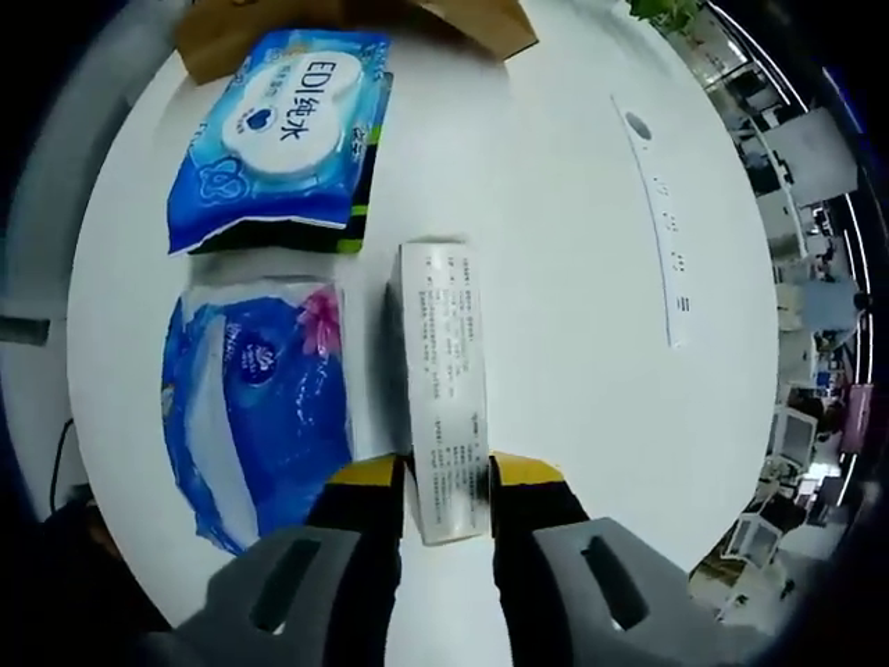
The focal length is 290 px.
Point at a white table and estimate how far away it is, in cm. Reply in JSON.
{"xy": [597, 320], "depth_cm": 18.7}
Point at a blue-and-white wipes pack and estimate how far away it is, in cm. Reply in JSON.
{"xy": [285, 132], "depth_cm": 10.8}
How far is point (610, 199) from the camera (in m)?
0.199
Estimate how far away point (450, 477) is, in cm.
9.7
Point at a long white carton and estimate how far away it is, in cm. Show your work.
Location: (443, 382)
Opposite edges: (408, 394), (484, 388)
Span in pixels = √((484 - 408)² + (394 - 388)²) = 76 px
True span ≈ 2.7 cm
Distance from the camera = focal length × true span / span in pixels = 290 × 2.7 / 76 = 10.3 cm
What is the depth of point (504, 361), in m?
0.169
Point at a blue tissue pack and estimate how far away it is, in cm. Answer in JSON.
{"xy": [257, 403], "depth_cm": 8.8}
